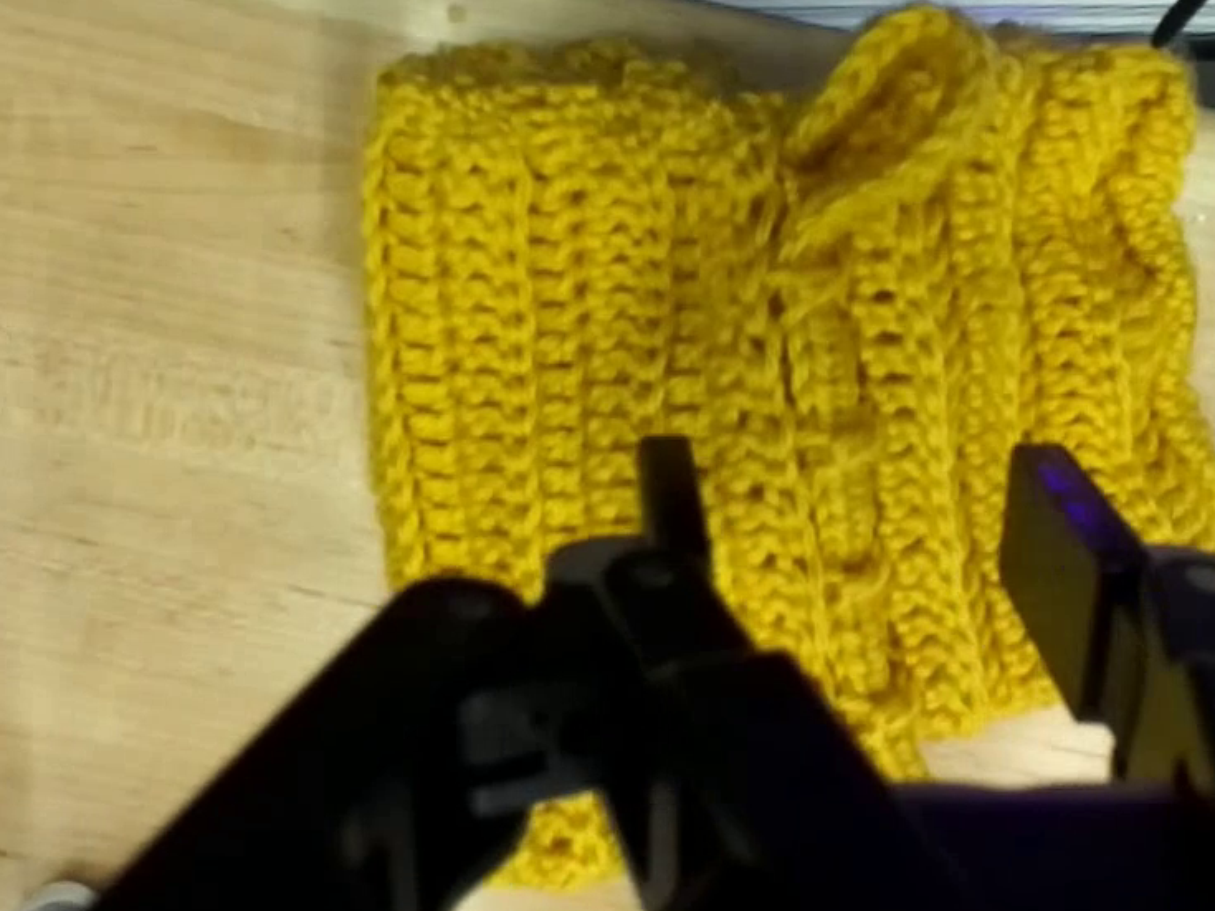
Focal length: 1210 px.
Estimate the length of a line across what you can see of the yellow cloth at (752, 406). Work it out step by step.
True span ≈ 17.1 cm
Edge pixels: (373, 440), (1188, 367)
Span in the image = sqrt((1188 - 373)^2 + (440 - 367)^2) = 818 px
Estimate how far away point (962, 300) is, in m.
0.23
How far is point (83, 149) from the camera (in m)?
0.27
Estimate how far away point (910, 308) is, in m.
0.23
